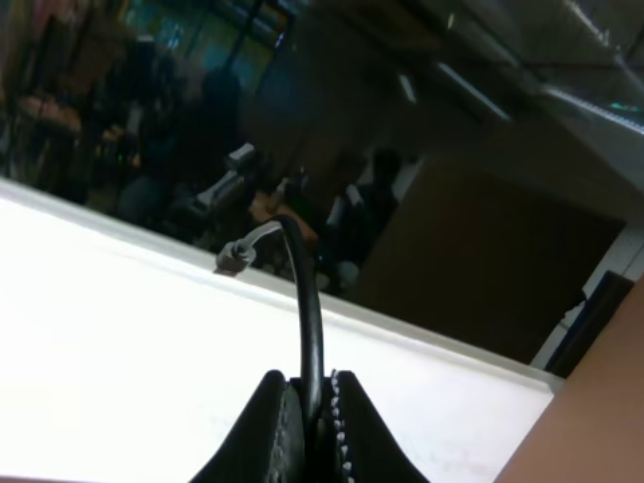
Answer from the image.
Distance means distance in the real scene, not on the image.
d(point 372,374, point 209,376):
0.28 m
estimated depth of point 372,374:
0.76 m
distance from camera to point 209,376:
0.63 m
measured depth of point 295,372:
0.69 m
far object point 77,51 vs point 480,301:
Point 480,301
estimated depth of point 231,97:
1.13 m
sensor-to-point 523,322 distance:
1.06 m
